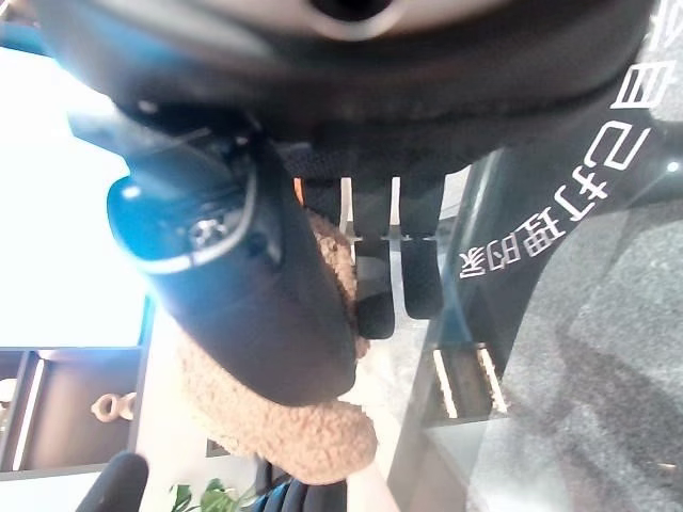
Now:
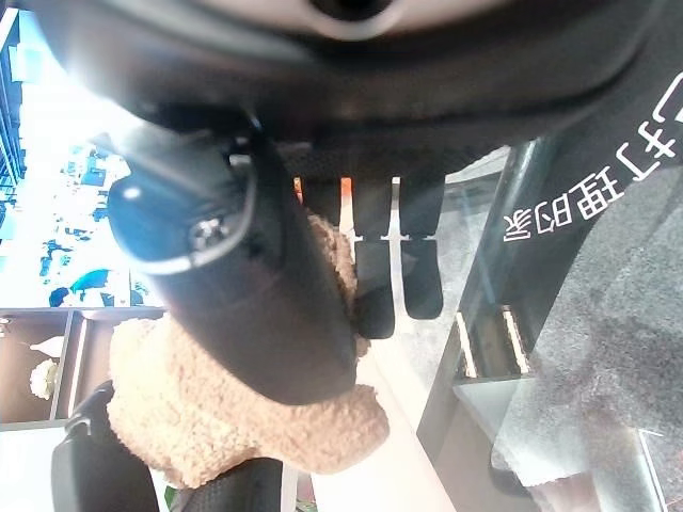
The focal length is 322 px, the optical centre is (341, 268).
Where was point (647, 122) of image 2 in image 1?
[580, 166]
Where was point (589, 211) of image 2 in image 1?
[535, 249]
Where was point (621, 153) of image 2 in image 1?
[560, 194]
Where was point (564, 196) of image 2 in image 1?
[511, 235]
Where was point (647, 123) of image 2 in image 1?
[580, 167]
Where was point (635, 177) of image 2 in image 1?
[572, 217]
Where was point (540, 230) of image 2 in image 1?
[493, 267]
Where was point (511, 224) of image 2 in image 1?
[467, 261]
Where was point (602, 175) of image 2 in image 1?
[544, 215]
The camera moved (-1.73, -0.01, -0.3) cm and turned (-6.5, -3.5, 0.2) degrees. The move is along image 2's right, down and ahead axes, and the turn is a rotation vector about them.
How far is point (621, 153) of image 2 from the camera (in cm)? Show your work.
Same point in image 1: (560, 194)
Lens distortion: small
Corrected for the turn = (560, 194) rotated by (6.5, 3.5, -0.2) degrees = (598, 149)
Shift in x = 598 - 621 = -23 px
Pixels from centre = 598 - 341 = 257 px
Depth = (focal length × move right - pixels from centre × move ahead) / shift = (322 × (-1.73) - 257 × (-0.3)) / (-23) = (-557.06 - (-77.1)) / (-23) = -479.96 / (-23) = 20.9 cm
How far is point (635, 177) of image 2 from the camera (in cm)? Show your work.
Same point in image 1: (572, 217)
Lens distortion: small
Corrected for the turn = (572, 217) rotated by (6.5, 3.5, -0.2) degrees = (610, 174)
Shift in x = 610 - 635 = -25 px
Pixels from centre = 610 - 341 = 269 px
Depth = (focal length × move right - pixels from centre × move ahead) / shift = (322 × (-1.73) - 269 × (-0.3)) / (-25) = (-557.06 - (-80.7)) / (-25) = -476.36 / (-25) = 19.1 cm
